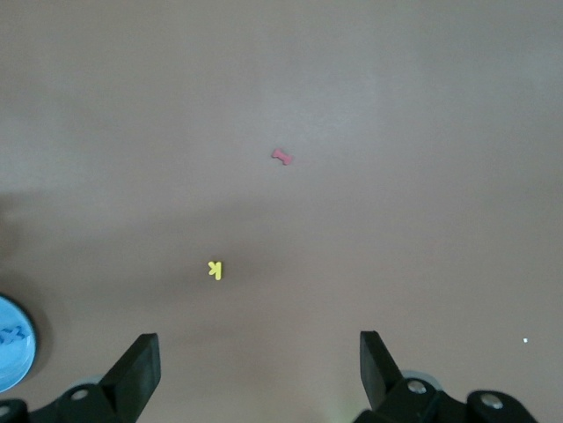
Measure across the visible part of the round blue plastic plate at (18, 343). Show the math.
Physical size ≈ 13.9 cm
Edge pixels: (18, 307), (18, 382)
Size in pixels = 382 − 307 = 75 px
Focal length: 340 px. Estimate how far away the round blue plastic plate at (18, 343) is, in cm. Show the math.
Distance = focal length × physical size ÷ size in pixels = 340 × 13.9 ÷ 75 = 63.0 cm
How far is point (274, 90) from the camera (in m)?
0.583
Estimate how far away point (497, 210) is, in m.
0.633
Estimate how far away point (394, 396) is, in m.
0.103
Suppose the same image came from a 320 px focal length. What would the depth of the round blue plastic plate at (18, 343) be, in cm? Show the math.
Distance = focal length × physical size ÷ size in pixels = 320 × 13.9 ÷ 75 = 59.3 cm
